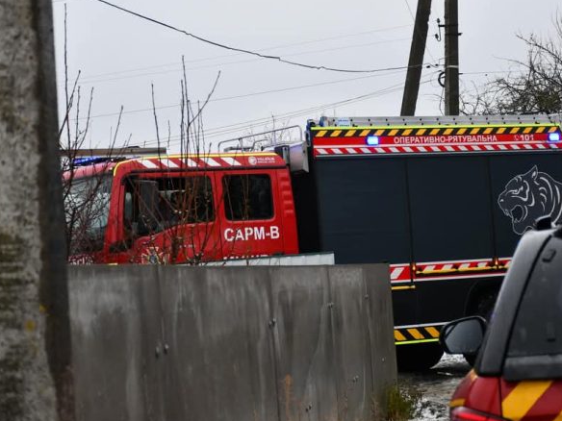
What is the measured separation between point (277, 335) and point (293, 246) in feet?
22.9

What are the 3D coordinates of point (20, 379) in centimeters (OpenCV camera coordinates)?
(-61, 40, 269)

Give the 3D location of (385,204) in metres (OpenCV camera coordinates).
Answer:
(1.36, -0.08, 15.03)

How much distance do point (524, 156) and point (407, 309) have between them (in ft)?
9.62

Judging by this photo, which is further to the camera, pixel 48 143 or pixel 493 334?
pixel 493 334

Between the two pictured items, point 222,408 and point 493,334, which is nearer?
point 493,334

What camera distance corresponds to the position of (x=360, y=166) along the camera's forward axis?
14.9 m

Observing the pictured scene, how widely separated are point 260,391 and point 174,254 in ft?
6.29

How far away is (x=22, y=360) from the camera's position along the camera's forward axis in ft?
8.81

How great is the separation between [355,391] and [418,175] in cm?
657

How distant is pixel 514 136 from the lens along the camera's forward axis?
16.1m

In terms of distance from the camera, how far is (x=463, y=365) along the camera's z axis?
1690cm

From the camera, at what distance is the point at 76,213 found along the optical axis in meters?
7.75

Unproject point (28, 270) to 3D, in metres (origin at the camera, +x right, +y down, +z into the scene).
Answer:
(-0.60, 0.14, 2.72)

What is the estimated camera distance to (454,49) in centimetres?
2284

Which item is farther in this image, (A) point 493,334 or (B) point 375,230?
(B) point 375,230

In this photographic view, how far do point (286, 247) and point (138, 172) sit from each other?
7.39 feet

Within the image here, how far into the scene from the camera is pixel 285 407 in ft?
21.9

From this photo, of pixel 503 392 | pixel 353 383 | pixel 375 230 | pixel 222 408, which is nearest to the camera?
pixel 503 392

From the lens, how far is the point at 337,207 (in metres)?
14.5

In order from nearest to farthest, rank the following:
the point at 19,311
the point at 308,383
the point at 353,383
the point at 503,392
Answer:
the point at 19,311
the point at 503,392
the point at 308,383
the point at 353,383

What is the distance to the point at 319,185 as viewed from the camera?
1427 cm

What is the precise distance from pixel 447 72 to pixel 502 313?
1988 cm
